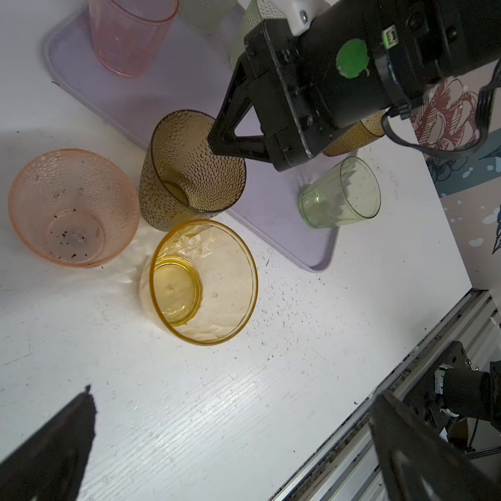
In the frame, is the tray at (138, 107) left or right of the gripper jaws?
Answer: Left
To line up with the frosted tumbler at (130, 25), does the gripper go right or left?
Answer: Left
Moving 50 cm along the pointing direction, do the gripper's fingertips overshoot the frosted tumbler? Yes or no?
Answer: Yes
